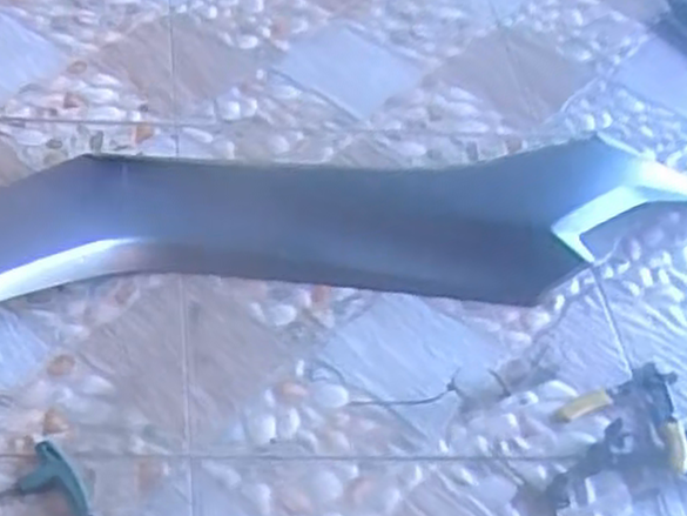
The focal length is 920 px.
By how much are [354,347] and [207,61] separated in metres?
0.396

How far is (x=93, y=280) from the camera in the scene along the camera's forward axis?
0.803 m

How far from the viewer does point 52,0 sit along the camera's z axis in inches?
41.18

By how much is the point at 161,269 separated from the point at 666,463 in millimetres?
458

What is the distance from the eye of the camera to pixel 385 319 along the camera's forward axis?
86.3 centimetres

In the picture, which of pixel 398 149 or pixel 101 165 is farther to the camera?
pixel 398 149

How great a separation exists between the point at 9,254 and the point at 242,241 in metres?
0.225

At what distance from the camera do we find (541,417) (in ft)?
2.714

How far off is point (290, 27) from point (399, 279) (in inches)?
15.22

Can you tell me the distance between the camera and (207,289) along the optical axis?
0.834 metres

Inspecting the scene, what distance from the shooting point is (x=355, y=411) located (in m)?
0.791

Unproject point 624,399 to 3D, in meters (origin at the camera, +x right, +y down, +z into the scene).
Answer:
(0.240, 0.125, 0.849)

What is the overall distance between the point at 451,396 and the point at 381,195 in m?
0.200

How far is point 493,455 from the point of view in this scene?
791 mm

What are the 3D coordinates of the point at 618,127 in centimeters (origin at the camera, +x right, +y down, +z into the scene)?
(29.8, -14.1, 111.7)

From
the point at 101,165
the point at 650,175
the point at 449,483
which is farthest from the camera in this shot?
the point at 650,175

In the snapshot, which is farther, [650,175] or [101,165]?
[650,175]

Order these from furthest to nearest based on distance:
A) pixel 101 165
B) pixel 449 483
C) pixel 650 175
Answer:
pixel 650 175 → pixel 101 165 → pixel 449 483

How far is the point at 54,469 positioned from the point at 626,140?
0.740 m

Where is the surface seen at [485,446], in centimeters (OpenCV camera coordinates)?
(11.7, 15.9, 79.5)

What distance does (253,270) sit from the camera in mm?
849

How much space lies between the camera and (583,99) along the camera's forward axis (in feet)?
3.736
